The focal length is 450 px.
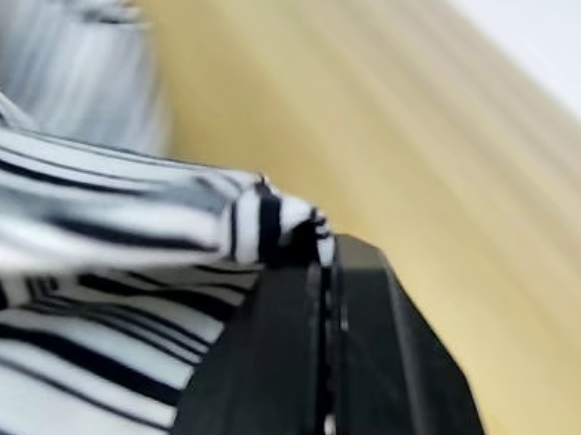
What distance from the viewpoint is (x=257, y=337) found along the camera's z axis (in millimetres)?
63

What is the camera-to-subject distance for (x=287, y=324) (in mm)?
65

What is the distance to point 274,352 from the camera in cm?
6.1

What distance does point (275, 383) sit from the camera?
0.188 feet

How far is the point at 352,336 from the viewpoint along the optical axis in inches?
2.45

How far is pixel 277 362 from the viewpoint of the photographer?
60mm
